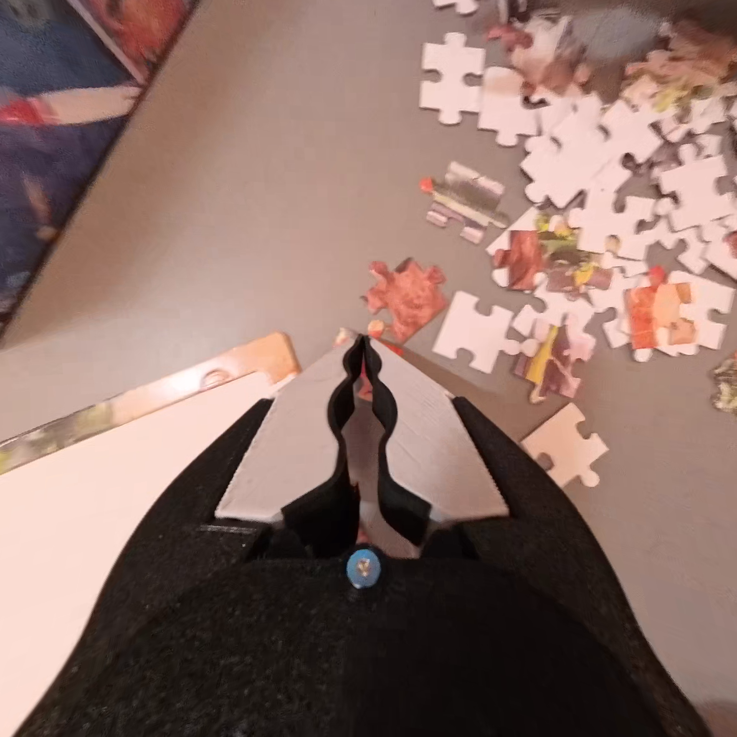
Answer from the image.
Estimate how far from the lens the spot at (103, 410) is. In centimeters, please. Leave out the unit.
15.0
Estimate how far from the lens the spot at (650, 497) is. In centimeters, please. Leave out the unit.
16.1
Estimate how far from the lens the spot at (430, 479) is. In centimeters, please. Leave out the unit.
7.1
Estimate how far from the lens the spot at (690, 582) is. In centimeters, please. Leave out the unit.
16.1
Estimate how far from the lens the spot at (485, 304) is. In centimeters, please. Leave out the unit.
16.0
